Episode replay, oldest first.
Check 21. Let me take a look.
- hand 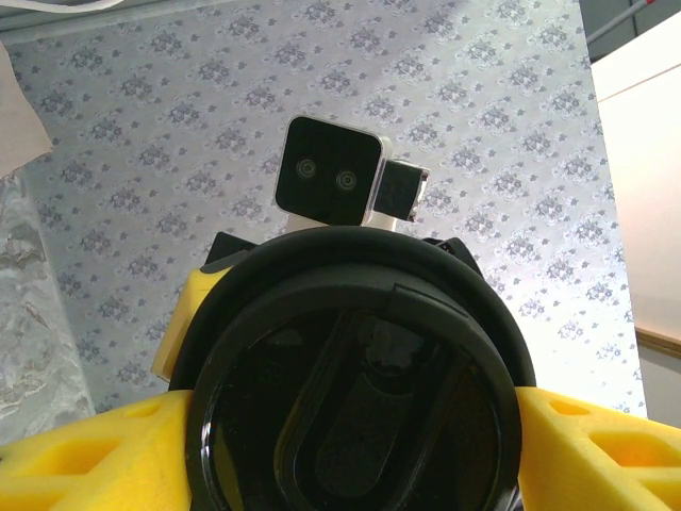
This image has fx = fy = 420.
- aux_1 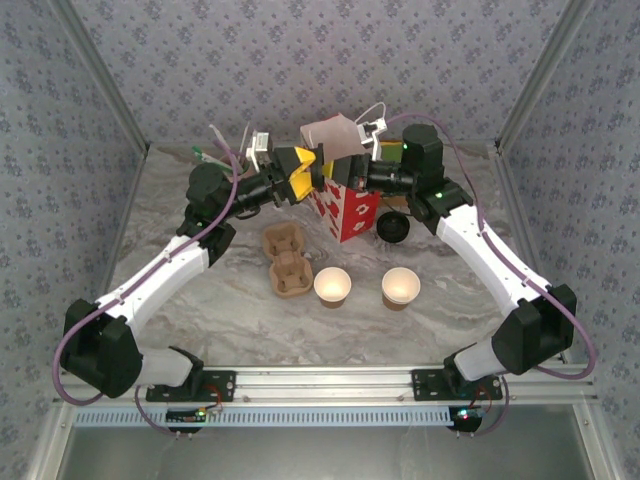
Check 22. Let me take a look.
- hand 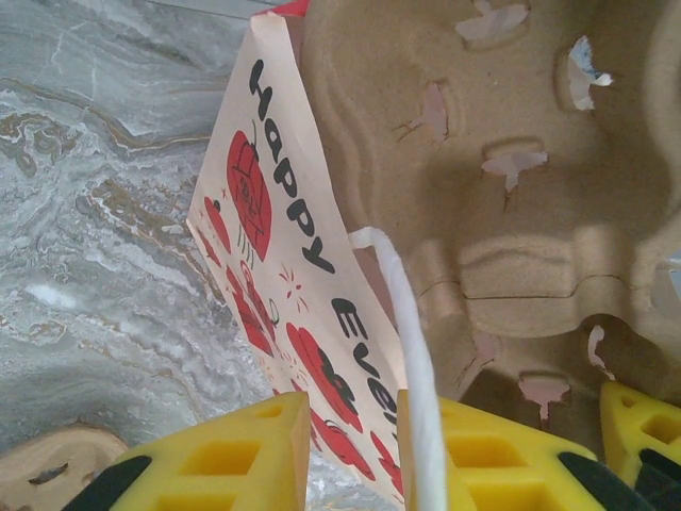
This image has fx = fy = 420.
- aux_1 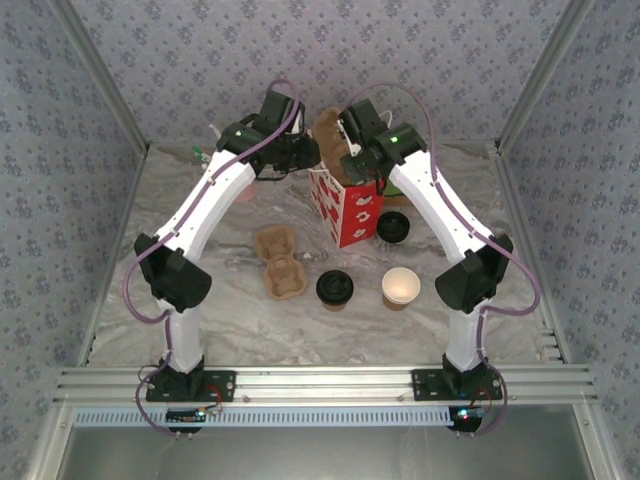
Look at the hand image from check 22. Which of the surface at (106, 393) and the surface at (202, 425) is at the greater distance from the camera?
surface at (106, 393)
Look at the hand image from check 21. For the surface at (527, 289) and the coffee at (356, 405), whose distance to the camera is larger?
surface at (527, 289)
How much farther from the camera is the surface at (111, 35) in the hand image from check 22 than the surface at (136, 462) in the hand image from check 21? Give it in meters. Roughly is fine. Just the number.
0.28
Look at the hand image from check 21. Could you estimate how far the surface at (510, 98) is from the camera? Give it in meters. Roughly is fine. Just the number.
0.72
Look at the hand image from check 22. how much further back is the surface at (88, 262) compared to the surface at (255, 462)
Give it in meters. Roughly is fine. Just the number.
0.25
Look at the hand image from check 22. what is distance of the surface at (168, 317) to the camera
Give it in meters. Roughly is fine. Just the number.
0.33
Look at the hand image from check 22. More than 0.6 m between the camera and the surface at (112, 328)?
No.
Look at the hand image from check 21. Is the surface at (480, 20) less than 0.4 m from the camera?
No.
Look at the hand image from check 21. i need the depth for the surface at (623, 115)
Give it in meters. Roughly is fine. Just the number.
1.77
